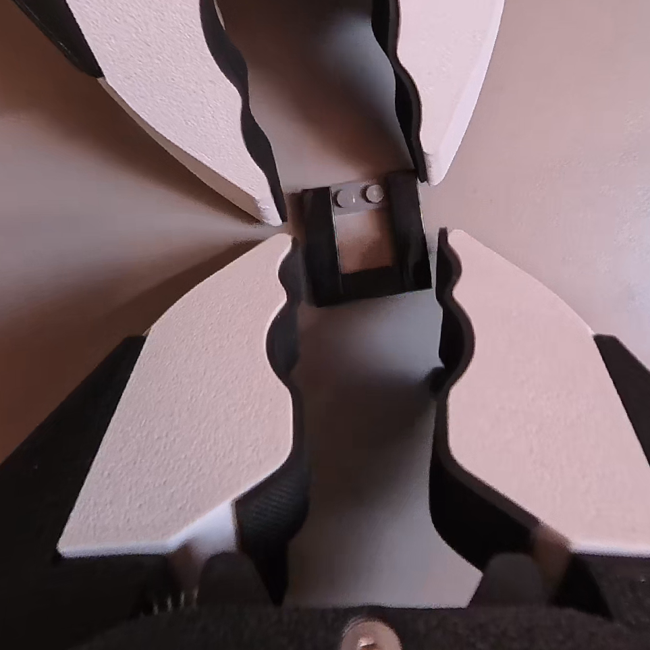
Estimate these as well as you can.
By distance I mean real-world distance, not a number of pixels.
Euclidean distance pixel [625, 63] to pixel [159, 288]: 14.5 cm
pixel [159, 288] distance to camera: 15.9 cm
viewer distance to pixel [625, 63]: 13.7 cm
